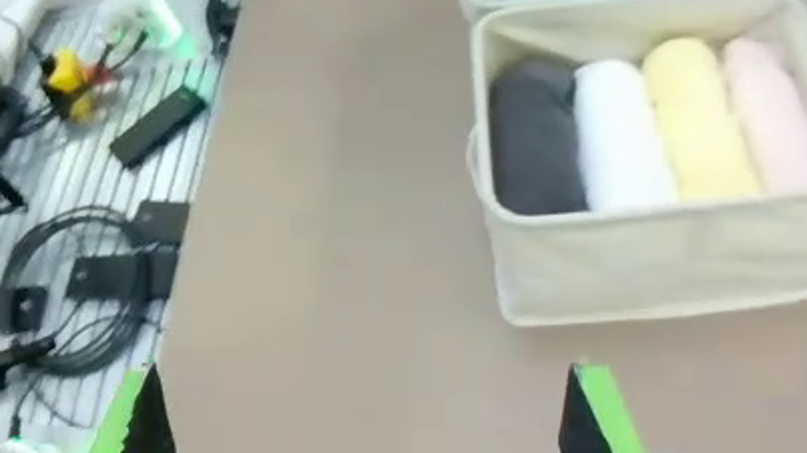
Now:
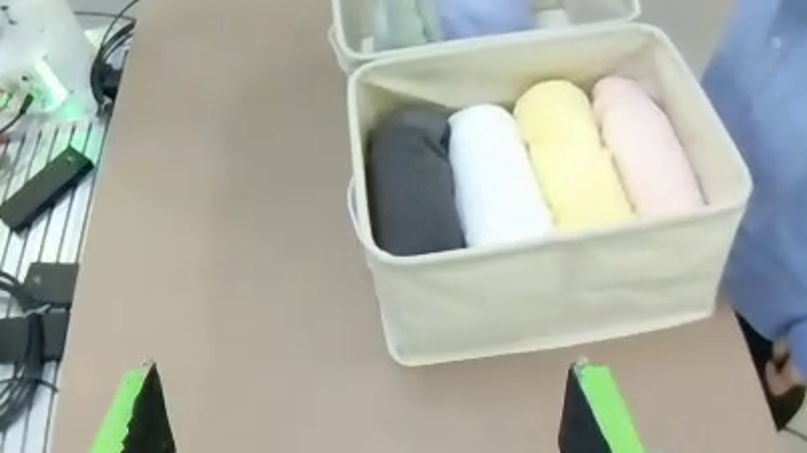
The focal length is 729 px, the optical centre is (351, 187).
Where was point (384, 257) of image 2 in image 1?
[503, 215]
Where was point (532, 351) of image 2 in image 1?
[648, 319]
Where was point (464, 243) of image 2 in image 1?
[585, 204]
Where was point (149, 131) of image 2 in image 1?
[265, 72]
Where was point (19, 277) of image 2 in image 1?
[128, 214]
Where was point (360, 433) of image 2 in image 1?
[466, 392]
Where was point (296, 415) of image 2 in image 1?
[402, 370]
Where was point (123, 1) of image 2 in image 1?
out of view
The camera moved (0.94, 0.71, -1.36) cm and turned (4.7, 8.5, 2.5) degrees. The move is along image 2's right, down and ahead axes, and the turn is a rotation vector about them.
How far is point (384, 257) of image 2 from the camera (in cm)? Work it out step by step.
In image 1: (503, 215)
Lens distortion: small
Corrected for the turn = (503, 215) rotated by (-4.7, -8.5, -2.5) degrees = (396, 270)
Disparity in y = 270 - 257 = 13 px
Pixels from centre = 270 - 187 = 83 px
Depth = (focal length * move down - pixels from centre * move ahead) / disparity = (729 * 0.71 - 83 * (-1.36)) / 13 = (517.59 - (-112.88)) / 13 = 630.47 / 13 = 48.5 cm
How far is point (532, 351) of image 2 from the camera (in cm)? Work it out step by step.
In image 1: (648, 319)
Lens distortion: too large to triangulate
Estimated depth: about 57.0 cm
